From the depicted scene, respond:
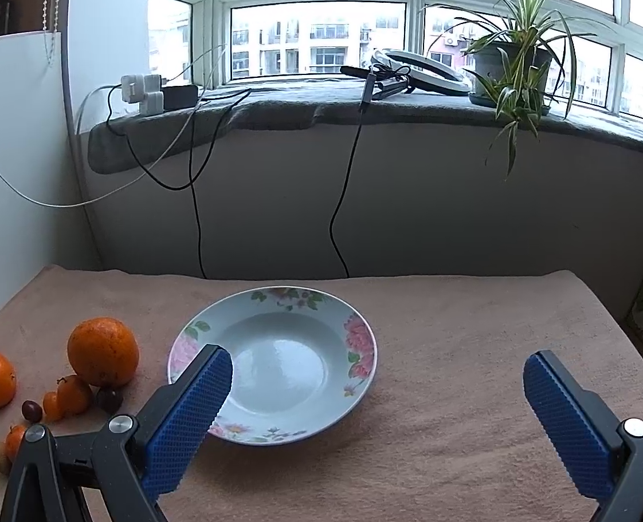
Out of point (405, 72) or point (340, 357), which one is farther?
point (405, 72)

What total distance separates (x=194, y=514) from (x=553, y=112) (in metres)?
0.691

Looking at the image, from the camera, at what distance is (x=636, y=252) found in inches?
20.66

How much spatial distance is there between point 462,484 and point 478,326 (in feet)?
0.596

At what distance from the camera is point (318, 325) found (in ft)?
1.096

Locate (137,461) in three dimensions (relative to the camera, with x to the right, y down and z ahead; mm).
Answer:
(-44, 46, 64)

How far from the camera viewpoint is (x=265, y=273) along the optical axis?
59.0cm

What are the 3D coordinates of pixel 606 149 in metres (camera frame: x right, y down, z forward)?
(0.474, -0.191, 0.431)

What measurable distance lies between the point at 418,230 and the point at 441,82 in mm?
369

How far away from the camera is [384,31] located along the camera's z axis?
1.053 metres

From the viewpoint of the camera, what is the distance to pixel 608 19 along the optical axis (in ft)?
2.676

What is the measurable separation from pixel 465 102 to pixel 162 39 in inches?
34.96

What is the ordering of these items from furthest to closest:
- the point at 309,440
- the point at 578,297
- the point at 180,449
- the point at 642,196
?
the point at 642,196 > the point at 578,297 > the point at 309,440 > the point at 180,449

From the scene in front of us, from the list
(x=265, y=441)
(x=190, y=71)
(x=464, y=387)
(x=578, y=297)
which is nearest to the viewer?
(x=265, y=441)

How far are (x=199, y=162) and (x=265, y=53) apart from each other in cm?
87.9

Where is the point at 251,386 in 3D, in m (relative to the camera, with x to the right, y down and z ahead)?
(-0.063, 0.108, 0.290)

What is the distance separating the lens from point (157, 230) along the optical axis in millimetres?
574

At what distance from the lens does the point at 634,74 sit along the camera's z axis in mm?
914

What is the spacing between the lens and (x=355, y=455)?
0.230 metres

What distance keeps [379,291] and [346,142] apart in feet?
0.715

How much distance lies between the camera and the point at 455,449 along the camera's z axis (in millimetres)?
222

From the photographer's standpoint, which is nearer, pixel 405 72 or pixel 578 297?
pixel 578 297

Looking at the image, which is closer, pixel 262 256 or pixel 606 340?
pixel 606 340
